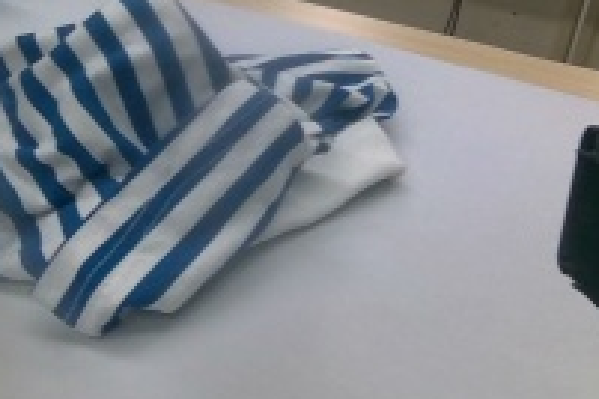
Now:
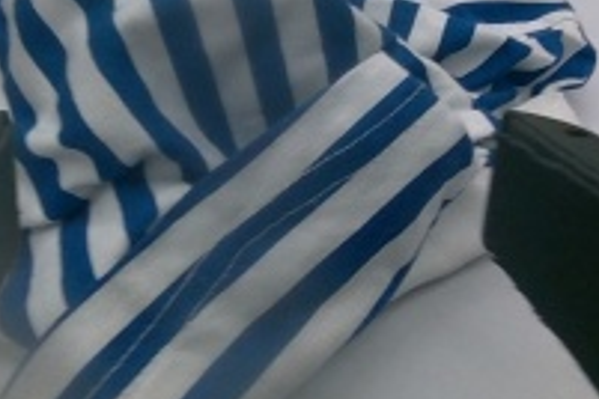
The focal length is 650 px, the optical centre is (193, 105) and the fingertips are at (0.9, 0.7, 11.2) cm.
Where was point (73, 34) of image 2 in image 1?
[60, 88]
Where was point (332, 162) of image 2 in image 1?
[220, 138]
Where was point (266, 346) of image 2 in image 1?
[192, 249]
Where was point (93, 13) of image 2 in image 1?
[72, 74]
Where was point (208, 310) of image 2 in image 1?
[156, 230]
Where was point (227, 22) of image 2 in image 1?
[154, 73]
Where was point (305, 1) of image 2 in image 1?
[198, 58]
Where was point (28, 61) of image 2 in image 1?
[31, 109]
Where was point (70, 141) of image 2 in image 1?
[63, 148]
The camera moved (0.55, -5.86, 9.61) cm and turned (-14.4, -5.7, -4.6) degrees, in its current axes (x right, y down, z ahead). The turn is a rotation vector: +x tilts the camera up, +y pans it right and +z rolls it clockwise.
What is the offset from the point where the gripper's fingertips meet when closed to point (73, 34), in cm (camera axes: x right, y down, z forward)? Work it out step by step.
Match in image 1: (60, 88)
Lens distortion: small
Corrected for the turn = (60, 88) rotated by (14.4, 5.7, 4.6) degrees = (131, -87)
Disparity in y = -87 − 34 = -121 px
Pixels from centre = -87 − 105 = -192 px
Depth = (focal length × move down − pixels from centre × move ahead) / disparity = (650 × (-5.86) − (-192) × 9.61) / (-121) = (-3809 − (-1845.12)) / (-121) = -1963.88 / (-121) = 16.2 cm
Right of the camera = (x − centre x) × depth / focal length = (73 − 193) × 16.2 / 650 = -3.0 cm
Down from the camera = (y − centre y) × depth / focal length = (34 − 105) × 16.2 / 650 = -1.8 cm
Offset = (right, down, depth) − fingertips = (-3.0, -1.8, 16.2) − (0.9, 0.7, 11.2) = (-3.9, -2.5, 5.0) cm
Is that point where the fingertips would close? no
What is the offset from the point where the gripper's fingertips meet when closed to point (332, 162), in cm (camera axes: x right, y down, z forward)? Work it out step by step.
Match in image 1: (220, 138)
Lens distortion: small
Corrected for the turn = (220, 138) rotated by (14.4, 5.7, 4.6) degrees = (291, -23)
Disparity in y = -23 − 162 = -185 px
Pixels from centre = -23 − 105 = -128 px
Depth = (focal length × move down − pixels from centre × move ahead) / disparity = (650 × (-5.86) − (-128) × 9.61) / (-185) = (-3809 − (-1230.08)) / (-185) = -2578.92 / (-185) = 13.9 cm
Right of the camera = (x − centre x) × depth / focal length = (332 − 193) × 13.9 / 650 = 3.0 cm
Down from the camera = (y − centre y) × depth / focal length = (162 − 105) × 13.9 / 650 = 1.2 cm
Offset = (right, down, depth) − fingertips = (3.0, 1.2, 13.9) − (0.9, 0.7, 11.2) = (2.1, 0.5, 2.7) cm
Is that point where the fingertips would close? no
